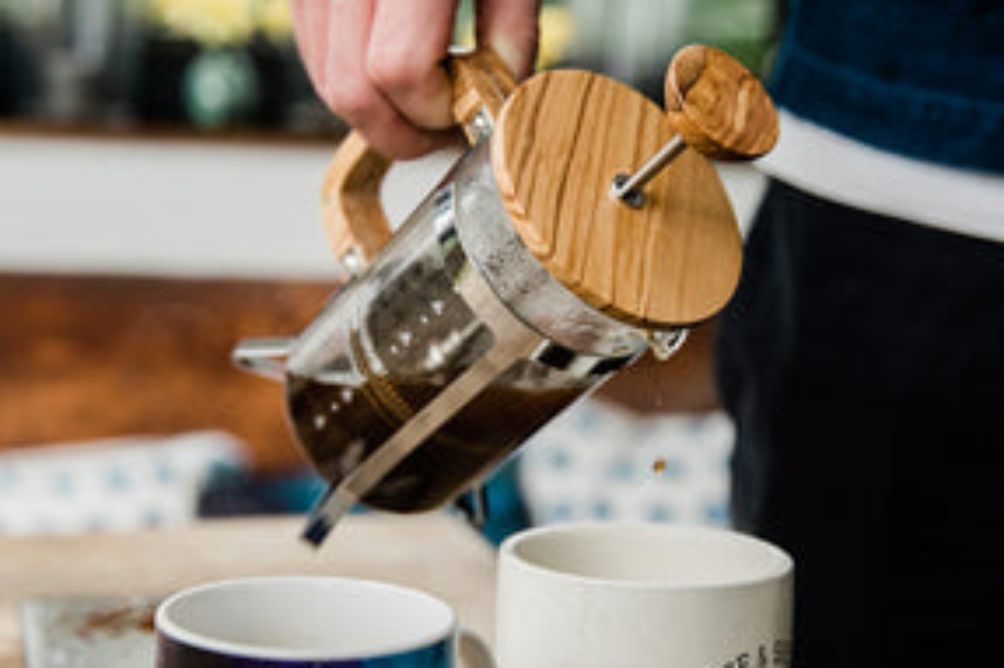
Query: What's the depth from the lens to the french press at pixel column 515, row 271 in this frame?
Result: 0.750 m, roughly.
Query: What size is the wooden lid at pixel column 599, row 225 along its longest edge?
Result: Estimated 0.084 m.
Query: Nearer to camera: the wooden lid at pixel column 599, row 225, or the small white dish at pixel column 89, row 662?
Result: The wooden lid sits closer.
